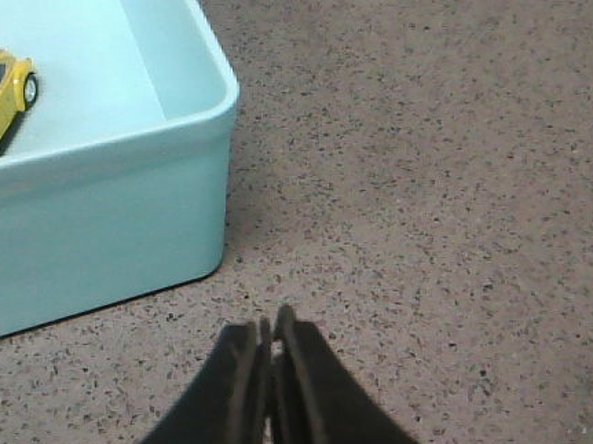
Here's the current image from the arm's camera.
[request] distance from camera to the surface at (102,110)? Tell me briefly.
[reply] I'd say 14.1 inches.
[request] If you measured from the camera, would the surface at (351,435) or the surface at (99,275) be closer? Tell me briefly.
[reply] The surface at (351,435) is in front.
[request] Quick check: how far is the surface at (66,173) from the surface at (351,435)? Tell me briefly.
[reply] roughly 6.0 inches
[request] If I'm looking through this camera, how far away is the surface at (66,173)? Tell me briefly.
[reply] Somewhere near 8.2 inches.
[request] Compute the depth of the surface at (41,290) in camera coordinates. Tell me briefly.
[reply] Looks like 10.1 inches.
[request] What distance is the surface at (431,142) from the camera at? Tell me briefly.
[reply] It's roughly 13.9 inches from the lens.
